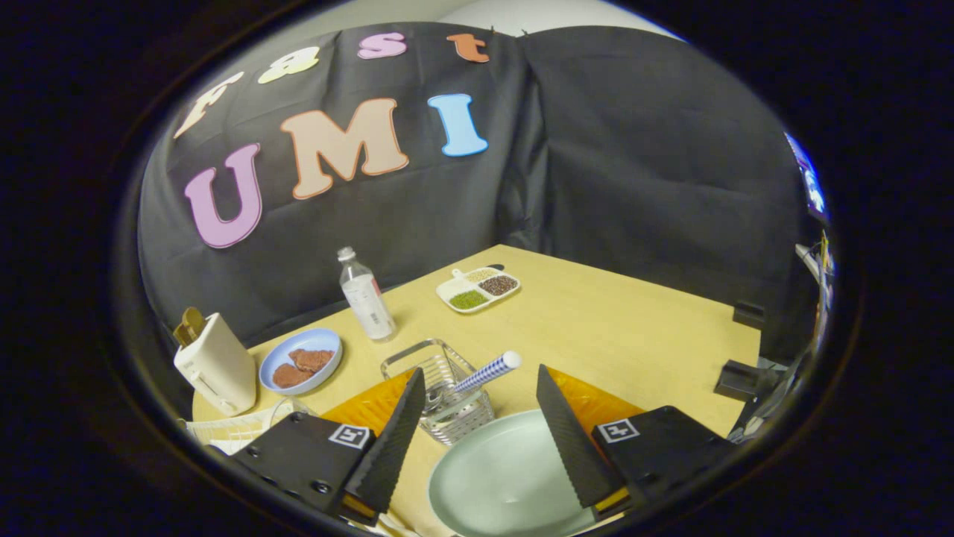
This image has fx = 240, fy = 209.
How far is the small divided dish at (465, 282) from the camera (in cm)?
55.3
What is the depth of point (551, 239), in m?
1.108
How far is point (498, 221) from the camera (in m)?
0.941
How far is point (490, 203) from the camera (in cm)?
87.4
